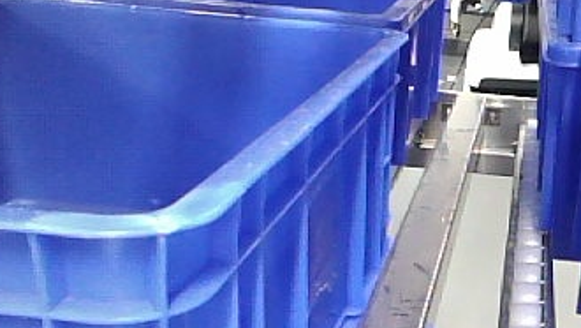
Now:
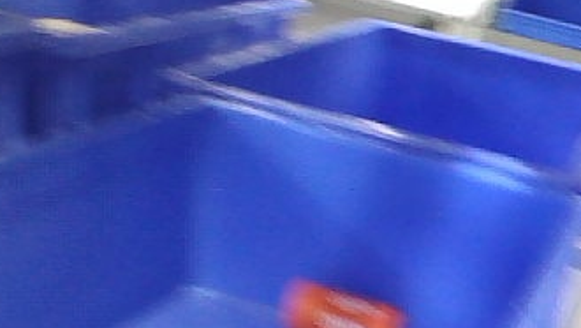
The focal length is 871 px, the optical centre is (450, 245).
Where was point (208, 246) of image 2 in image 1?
[17, 147]
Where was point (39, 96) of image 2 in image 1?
out of view
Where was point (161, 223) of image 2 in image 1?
out of view
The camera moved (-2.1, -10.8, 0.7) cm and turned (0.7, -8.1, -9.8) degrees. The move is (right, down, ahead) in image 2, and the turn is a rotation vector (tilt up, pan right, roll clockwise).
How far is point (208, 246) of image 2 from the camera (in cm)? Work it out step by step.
Same point in image 1: (17, 147)
Lens distortion: small
With the camera's turn undone = (17, 147) rotated by (-0.7, 8.1, 9.8) degrees = (182, 105)
Disparity in y = 105 − 246 = -141 px
Pixels from centre = 105 − 245 = -140 px
Depth = (focal length × move down − pixels from centre × move ahead) ÷ disparity = (871 × (-10.8) − (-140) × 0.7) ÷ (-141) = (-9406.8 − (-98)) ÷ (-141) = -9308.8 ÷ (-141) = 66.0 cm
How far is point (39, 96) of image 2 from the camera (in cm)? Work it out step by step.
Same point in image 1: out of view, so can't triangulate
Depth by eye ≈ 69.2 cm
